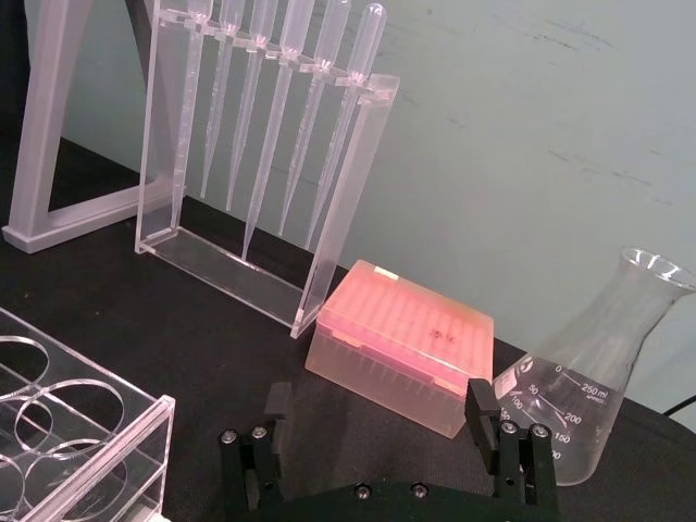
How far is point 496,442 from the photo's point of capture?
5.49 inches

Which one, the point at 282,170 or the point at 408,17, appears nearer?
the point at 408,17

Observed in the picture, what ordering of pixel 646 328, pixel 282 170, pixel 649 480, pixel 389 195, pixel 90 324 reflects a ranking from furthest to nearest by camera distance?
pixel 282 170, pixel 389 195, pixel 649 480, pixel 90 324, pixel 646 328

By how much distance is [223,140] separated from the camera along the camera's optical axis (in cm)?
74.3

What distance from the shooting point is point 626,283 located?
23.4 centimetres

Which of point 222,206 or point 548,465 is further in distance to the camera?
point 222,206

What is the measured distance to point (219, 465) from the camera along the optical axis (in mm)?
218

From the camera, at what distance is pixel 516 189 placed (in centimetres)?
61.7

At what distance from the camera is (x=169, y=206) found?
0.347m

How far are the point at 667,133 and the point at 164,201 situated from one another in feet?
1.936

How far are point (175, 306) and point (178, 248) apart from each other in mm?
69

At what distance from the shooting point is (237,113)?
0.712 meters

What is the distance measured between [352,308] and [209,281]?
0.129 metres

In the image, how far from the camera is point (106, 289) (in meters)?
0.305

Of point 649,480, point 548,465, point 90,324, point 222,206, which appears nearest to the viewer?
point 548,465

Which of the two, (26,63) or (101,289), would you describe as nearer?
(101,289)

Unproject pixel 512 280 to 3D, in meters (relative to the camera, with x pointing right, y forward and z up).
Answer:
(0.261, 0.673, -0.029)

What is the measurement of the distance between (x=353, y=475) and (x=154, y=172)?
0.828ft

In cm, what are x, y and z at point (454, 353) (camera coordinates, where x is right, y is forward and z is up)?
(6.8, 27.1, -5.8)

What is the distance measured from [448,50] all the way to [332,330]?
0.470 meters

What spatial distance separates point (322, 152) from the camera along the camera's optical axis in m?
0.693

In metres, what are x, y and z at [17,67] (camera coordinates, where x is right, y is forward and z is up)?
(-0.574, 0.741, 0.339)

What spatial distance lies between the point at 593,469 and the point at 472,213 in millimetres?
434
